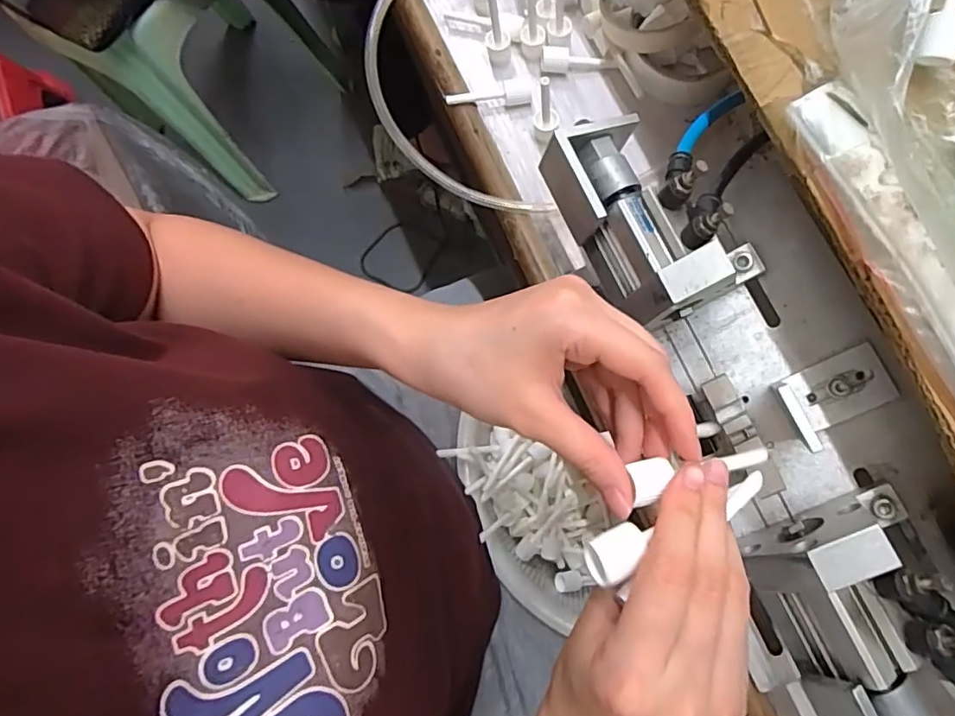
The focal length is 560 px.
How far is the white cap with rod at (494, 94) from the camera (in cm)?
43.0
